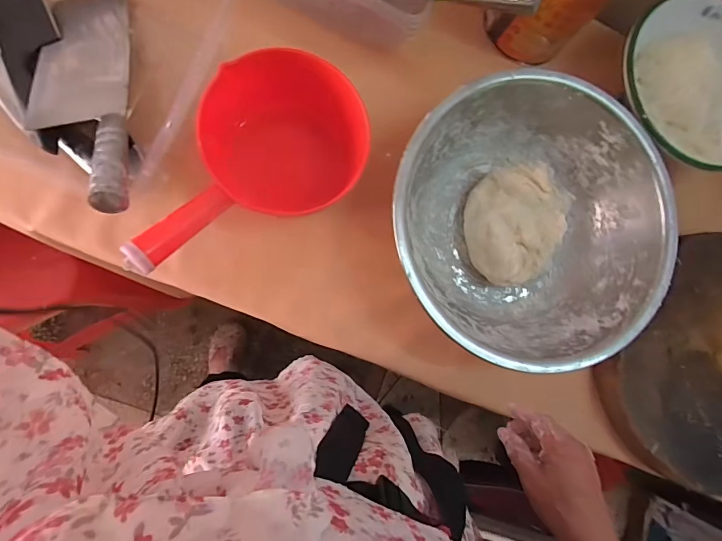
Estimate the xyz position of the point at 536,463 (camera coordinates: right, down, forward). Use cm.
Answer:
(16.4, 18.1, 37.4)

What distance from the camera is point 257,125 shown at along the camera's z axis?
18.89 inches

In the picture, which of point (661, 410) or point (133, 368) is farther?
point (133, 368)

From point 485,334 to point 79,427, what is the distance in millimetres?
429

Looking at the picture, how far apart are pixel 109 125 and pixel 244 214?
0.536 ft

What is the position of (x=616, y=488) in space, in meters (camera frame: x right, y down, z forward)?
(0.808, 0.693, 1.268)

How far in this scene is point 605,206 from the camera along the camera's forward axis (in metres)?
0.547

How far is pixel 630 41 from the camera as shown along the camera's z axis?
0.510 metres

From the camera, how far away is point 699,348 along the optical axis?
21.99 inches

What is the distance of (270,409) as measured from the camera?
0.386 m

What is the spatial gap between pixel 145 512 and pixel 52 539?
0.033m

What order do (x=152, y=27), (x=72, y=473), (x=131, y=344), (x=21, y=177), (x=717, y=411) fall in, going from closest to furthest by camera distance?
(x=72, y=473)
(x=21, y=177)
(x=152, y=27)
(x=717, y=411)
(x=131, y=344)

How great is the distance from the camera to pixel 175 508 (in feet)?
0.489

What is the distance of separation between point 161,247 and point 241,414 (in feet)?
0.562

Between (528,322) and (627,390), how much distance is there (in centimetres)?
19.6

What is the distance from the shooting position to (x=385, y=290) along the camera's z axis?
0.530 m

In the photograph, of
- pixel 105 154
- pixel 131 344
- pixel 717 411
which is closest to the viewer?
pixel 105 154

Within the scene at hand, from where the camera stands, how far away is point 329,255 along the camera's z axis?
0.512m

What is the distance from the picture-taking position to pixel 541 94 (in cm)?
48.8

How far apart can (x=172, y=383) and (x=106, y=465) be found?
1.013 metres

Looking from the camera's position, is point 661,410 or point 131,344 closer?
point 661,410

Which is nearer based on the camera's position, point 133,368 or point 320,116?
point 320,116

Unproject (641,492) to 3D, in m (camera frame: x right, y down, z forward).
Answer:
(0.852, 0.674, 1.214)
